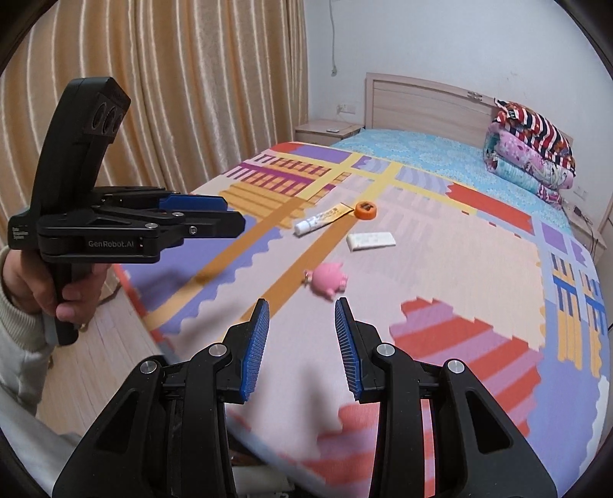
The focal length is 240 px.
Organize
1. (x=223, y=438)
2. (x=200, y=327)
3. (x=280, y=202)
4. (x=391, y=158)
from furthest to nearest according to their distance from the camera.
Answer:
(x=391, y=158)
(x=280, y=202)
(x=200, y=327)
(x=223, y=438)

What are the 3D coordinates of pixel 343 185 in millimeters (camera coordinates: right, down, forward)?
(61, -106, 375)

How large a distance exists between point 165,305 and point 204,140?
1401mm

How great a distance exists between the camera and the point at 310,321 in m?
0.207

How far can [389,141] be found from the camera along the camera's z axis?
1413 mm

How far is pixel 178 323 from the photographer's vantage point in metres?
0.210

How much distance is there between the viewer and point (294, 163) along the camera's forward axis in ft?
1.495

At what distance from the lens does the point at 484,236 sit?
0.261m

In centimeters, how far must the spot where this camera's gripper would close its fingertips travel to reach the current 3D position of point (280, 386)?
8.1

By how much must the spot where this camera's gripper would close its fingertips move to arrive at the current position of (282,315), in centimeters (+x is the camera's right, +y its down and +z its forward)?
(-2.3, 2.4, 8.3)

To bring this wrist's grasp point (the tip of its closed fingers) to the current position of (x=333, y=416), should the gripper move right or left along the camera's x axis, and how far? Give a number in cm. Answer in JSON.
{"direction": "right", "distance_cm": 1.9}

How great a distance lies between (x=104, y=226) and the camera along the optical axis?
0.277 ft

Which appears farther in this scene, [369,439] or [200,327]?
[200,327]

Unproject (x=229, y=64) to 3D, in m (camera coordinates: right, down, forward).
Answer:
(-0.507, -1.230, 1.134)

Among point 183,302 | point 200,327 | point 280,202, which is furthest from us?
point 280,202

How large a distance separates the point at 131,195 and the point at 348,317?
0.591ft

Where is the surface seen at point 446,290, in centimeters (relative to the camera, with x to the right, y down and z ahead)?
(14.7, 4.2, 21.3)

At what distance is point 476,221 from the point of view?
0.937 feet

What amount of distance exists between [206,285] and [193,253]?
0.066 m

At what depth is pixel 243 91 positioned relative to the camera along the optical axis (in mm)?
1337

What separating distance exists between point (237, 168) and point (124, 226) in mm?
416

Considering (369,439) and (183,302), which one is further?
(183,302)

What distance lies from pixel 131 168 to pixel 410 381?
141.8 centimetres

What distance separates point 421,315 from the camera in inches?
7.78

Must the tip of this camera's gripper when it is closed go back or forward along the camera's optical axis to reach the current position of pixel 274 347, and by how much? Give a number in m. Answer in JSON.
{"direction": "forward", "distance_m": 0.060}

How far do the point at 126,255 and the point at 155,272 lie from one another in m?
0.207

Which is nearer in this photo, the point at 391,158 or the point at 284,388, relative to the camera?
the point at 284,388
